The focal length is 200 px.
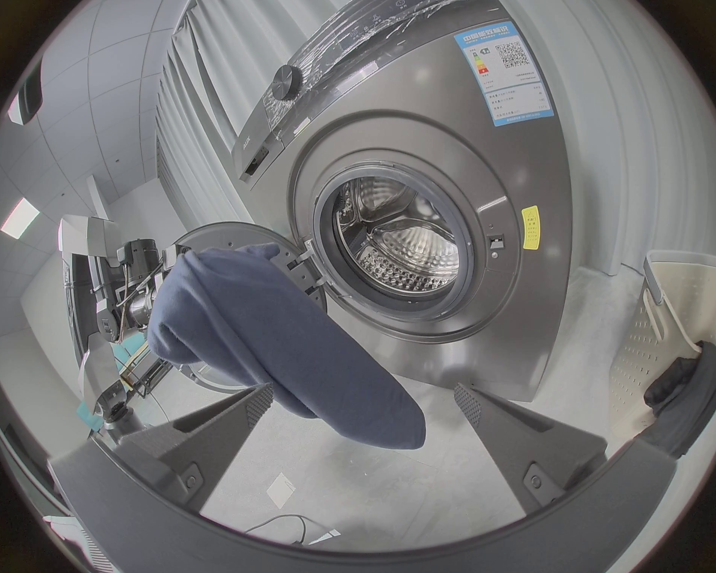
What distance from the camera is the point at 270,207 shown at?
440 millimetres

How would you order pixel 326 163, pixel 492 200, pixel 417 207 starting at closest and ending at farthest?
pixel 492 200, pixel 326 163, pixel 417 207

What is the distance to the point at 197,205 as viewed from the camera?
1511mm

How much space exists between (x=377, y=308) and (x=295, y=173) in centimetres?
34.2

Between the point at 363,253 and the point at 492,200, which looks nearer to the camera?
the point at 492,200

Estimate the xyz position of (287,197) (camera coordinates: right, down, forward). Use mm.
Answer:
(-150, -190, 383)

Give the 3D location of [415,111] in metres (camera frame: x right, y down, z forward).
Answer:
(0.066, -0.201, 0.174)

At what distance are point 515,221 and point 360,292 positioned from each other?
0.354 m

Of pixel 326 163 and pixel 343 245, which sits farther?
pixel 343 245

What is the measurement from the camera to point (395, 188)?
0.535m

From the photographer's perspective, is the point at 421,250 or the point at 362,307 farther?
the point at 421,250

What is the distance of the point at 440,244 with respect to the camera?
57.5 cm

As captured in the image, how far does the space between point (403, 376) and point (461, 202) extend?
0.570 meters

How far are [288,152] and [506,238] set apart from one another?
1.239 ft

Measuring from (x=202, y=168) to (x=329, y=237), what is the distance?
1.570 meters

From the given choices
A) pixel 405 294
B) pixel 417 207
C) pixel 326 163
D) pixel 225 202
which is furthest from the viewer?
pixel 225 202

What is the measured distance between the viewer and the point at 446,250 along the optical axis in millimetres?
571

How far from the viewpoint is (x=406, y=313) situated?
0.417 metres

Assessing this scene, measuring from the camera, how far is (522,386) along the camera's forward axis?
338 mm

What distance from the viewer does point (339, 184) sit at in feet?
0.994

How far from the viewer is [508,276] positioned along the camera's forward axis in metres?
0.237

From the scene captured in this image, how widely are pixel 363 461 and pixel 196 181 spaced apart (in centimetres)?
220.7

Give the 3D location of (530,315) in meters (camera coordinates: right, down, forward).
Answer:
(0.270, 0.046, 0.245)
